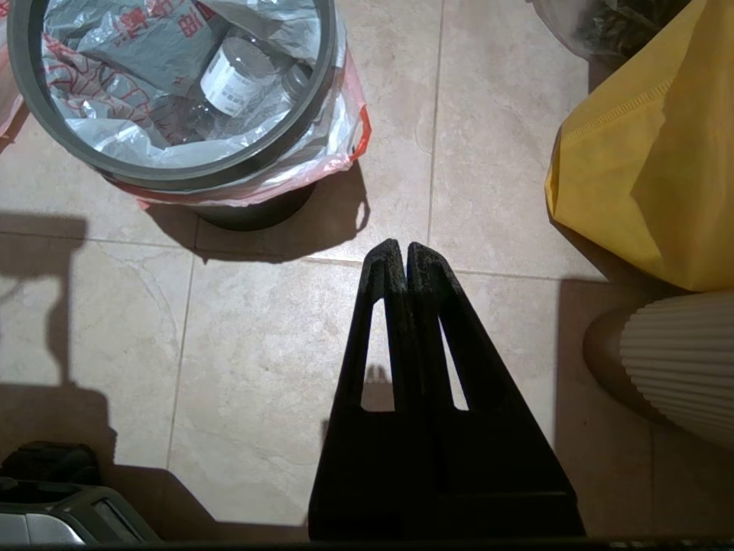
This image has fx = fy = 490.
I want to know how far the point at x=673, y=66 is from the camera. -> About 43.8 centimetres from the camera.
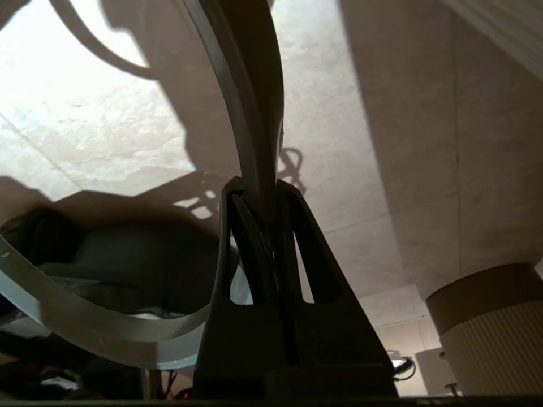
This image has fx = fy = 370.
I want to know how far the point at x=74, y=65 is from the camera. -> About 45.4 centimetres from the camera.
